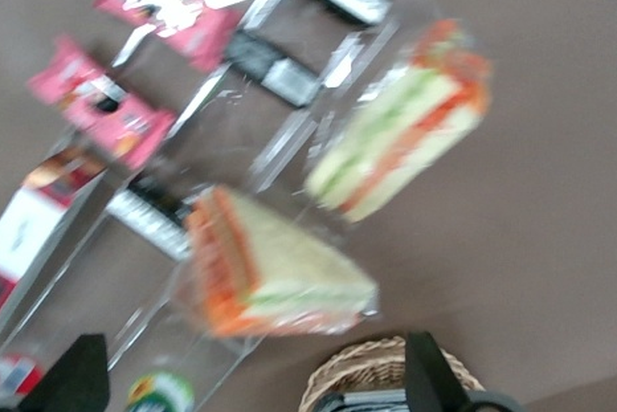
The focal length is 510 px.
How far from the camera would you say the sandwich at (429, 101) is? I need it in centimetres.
26.1
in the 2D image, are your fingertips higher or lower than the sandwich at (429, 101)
lower
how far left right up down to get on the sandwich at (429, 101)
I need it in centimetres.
7.9 to the right, 7.0 up
